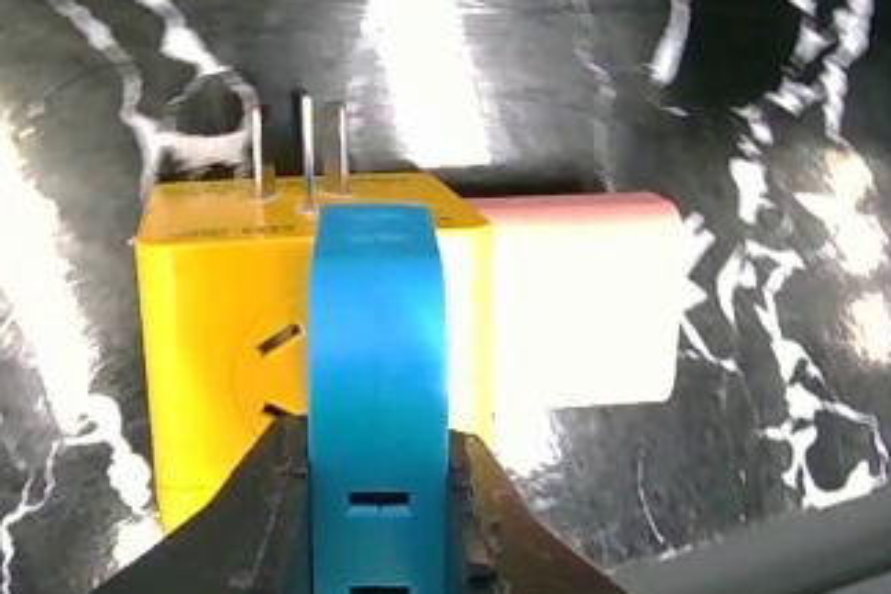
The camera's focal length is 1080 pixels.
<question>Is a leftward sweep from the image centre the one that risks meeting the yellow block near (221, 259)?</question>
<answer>Yes</answer>
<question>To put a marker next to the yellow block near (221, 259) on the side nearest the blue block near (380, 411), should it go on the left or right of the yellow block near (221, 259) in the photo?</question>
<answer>Right</answer>
